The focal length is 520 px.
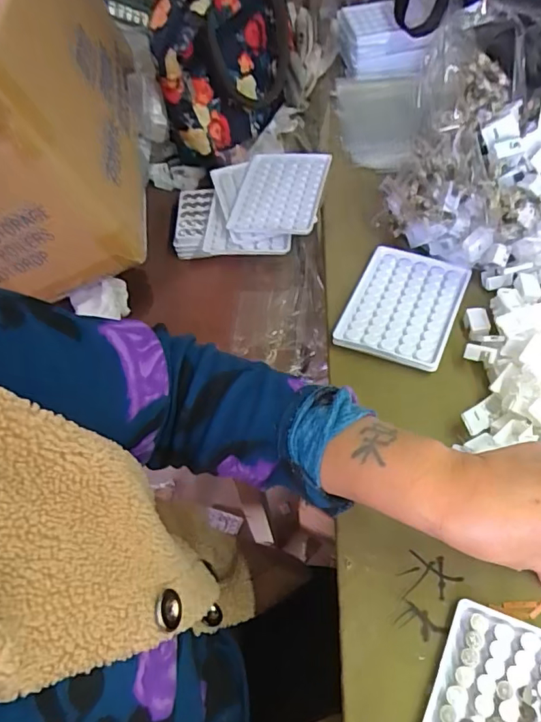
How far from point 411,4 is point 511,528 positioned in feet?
2.346

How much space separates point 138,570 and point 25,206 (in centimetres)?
31.9

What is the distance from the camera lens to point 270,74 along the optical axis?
0.711 metres

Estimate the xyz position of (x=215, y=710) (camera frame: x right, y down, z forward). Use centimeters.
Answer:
(-4.4, 27.4, 36.2)

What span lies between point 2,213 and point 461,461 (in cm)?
40.5

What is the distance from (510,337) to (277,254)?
0.881 feet

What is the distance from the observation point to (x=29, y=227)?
1.561 ft

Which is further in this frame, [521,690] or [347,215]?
[347,215]

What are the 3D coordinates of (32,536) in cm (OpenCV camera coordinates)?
(-11.0, 8.3, 23.9)

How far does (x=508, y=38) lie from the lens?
489 millimetres

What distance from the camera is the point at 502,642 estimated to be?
0.287 meters

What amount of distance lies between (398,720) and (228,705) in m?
0.162

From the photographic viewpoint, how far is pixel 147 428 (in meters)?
0.341

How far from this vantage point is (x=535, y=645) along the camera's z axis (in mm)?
284

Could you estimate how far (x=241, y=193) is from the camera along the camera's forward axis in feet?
2.035

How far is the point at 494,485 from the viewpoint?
26.8 cm

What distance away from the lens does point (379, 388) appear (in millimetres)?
440

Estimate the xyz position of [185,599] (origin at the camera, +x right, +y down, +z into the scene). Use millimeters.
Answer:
(-53, 151, 306)

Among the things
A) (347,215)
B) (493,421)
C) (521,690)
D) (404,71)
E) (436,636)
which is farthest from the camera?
(404,71)

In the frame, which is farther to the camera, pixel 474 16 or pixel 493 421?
pixel 474 16

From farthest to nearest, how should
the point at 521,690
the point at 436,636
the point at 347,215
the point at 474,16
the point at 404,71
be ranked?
1. the point at 404,71
2. the point at 347,215
3. the point at 474,16
4. the point at 436,636
5. the point at 521,690

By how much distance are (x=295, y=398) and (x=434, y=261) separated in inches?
10.30

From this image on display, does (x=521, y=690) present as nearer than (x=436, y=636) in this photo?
Yes
